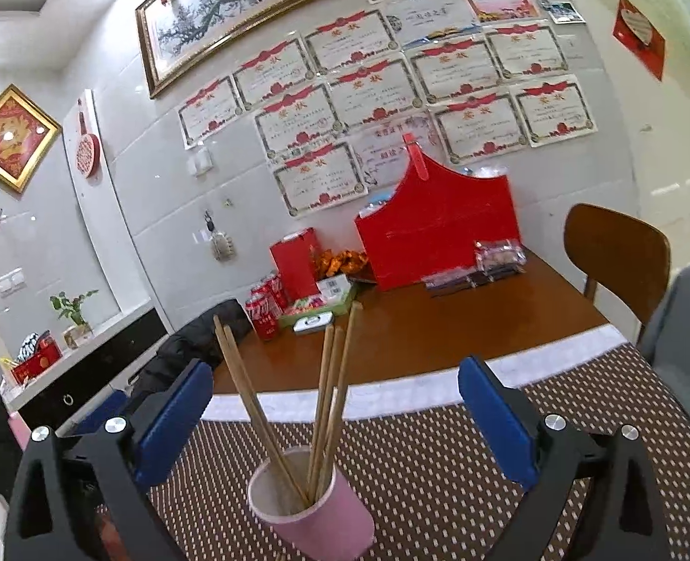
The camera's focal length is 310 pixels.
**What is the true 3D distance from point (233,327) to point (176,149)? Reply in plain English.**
Somewhere around 735 mm.

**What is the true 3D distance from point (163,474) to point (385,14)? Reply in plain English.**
Somewhere around 1095 mm.

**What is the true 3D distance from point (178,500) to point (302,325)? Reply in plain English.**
Somewhere around 508 mm.

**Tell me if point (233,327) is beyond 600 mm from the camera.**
Yes

